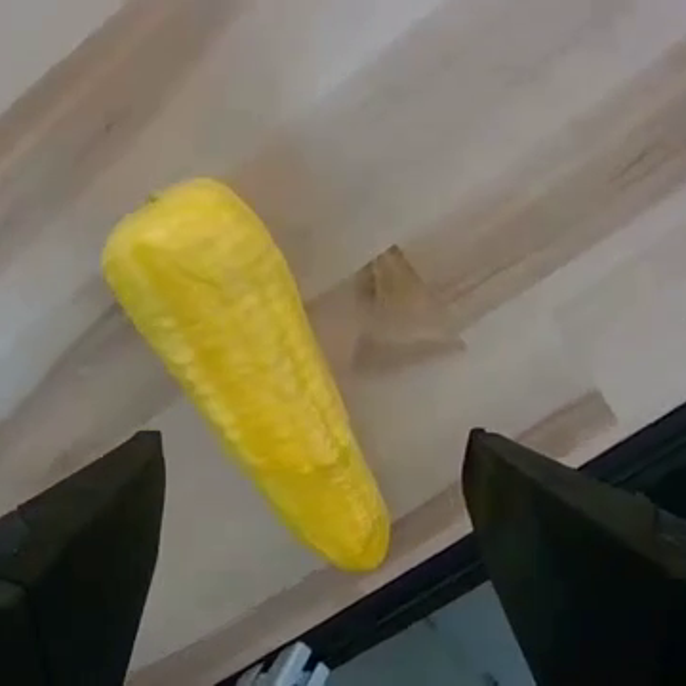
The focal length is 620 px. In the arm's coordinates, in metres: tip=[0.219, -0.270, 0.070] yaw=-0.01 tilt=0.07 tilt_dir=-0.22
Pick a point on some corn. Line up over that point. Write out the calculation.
Corn: at (246, 372)
Where the gripper would land: (292, 371)
Gap right in the picture ≈ -0.010 m
Gap up in the picture ≈ 0.001 m
Picture right, in the arm's axes = (cos(yaw), sin(yaw)) = (cos(-0.01), sin(-0.01)) = (1.000, -0.010)
Picture up, in the arm's axes = (-sin(yaw), cos(yaw)) = (0.010, 1.000)
Move = gap right · picture right + gap up · picture up = -0.010 · (1.000, -0.010) + 0.001 · (0.010, 1.000) = (-0.010, 0.001) m
New position = tip + move = (0.219, -0.270) + (-0.010, 0.001) = (0.209, -0.269) m
Length of the move = √((-0.010)² + 0.001²) = 0.010 m
Lined up before moving (within 0.02 m)? 0.010 < 0.02, so yes
